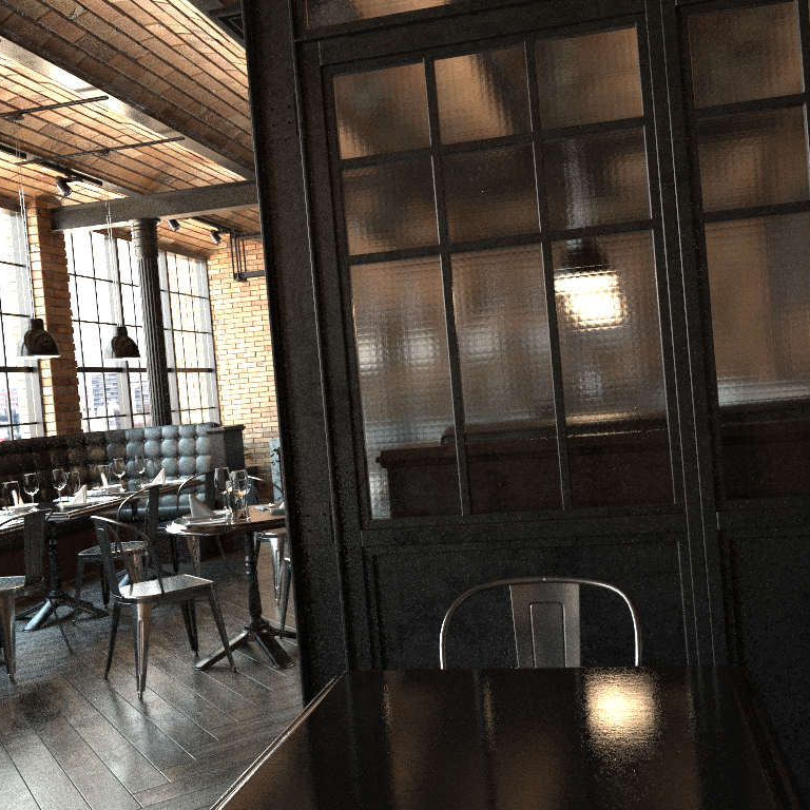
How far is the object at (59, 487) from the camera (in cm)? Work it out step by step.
Endpoints: (56, 468), (60, 504)
Actual size ≈ 24.8 cm
Apparent size = √((60 − 56)² + (504 − 468)²) = 36 px
Focal length ≈ 940 px
Depth = focal length × actual size / apparent size = 940 × 24.8 / 36 = 647.6 cm
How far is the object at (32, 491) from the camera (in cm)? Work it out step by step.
Endpoints: (33, 472), (34, 507)
Actual size ≈ 23.8 cm
Apparent size = √((34 − 33)² + (507 − 472)²) = 35 px
Depth = focal length × actual size / apparent size = 940 × 23.8 / 35 = 639.2 cm
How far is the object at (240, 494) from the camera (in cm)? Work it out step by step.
Endpoints: (240, 470), (245, 517)
Actual size ≈ 24.8 cm
Apparent size = √((245 − 240)² + (517 − 470)²) = 47 px
Depth = focal length × actual size / apparent size = 940 × 24.8 / 47 = 496.0 cm
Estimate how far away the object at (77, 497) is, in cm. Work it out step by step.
Endpoints: (60, 508), (87, 490)
Actual size ≈ 22.2 cm
Apparent size = √((87 − 60)² + (508 − 490)²) = 32 px
Depth = focal length × actual size / apparent size = 940 × 22.2 / 32 = 652.1 cm
